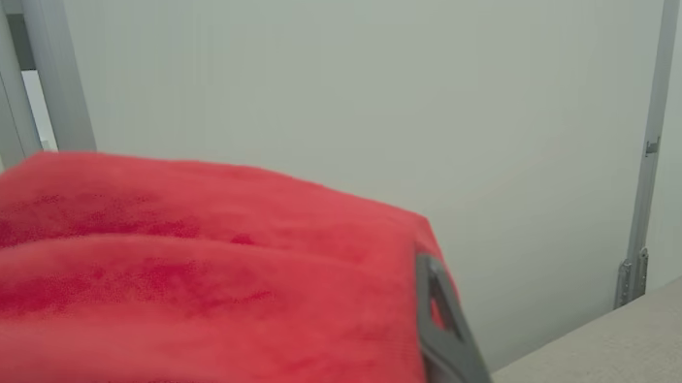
Prompt: Checking: how far is the spot at pixel column 596, row 31 from the spot at pixel column 182, row 22, in mm?
Response: ~645 millimetres.

Prompt: Camera distance of the spot at pixel column 530, row 214, in mm?
Response: ~812 millimetres.

Prompt: Is the gap between the camera and the spot at pixel column 462, row 138 smaller than 400 millimetres? Yes or no?
Response: No.

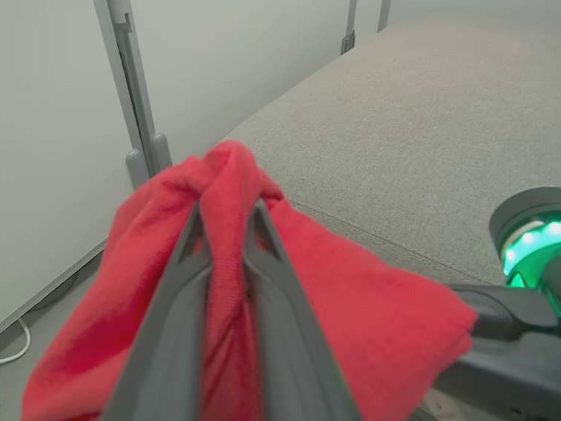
Prompt: Checking: how far is the spot at pixel column 429, row 201 from the spot at pixel column 537, row 290, in mm?
Response: ~319 millimetres.

Prompt: Camera distance of the spot at pixel column 519, row 119, in mm?
Response: ~561 millimetres.

Prompt: Is the gap between the camera and the spot at pixel column 102, row 164 smaller than 500 millimetres? Yes or no?
Response: No.

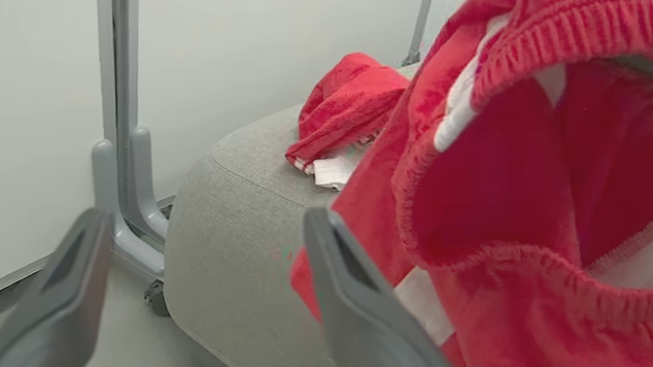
Prompt: Checking: how far is the spot at pixel column 36, row 336 from the spot at pixel column 76, row 54, in mm?
Response: ~691 millimetres.

Prompt: Camera distance of the spot at pixel column 177, row 34, in mm?
Response: ~805 millimetres.

Prompt: Is the gap between the camera and the spot at pixel column 507, row 225 smaller than 140 millimetres? Yes or no?
Response: No.

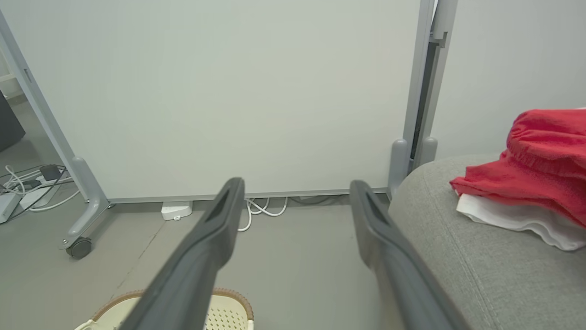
Prompt: Checking: how far is the spot at pixel column 404, row 6 from the spot at pixel column 181, row 96, in mm?
Response: ~563 millimetres.

Prompt: Camera distance of the spot at pixel column 37, row 227, in mm?
Response: ~922 millimetres.

Prompt: Is the gap between the camera and the spot at pixel column 381, row 32 smaller than 900 millimetres? Yes or no?
Response: Yes.

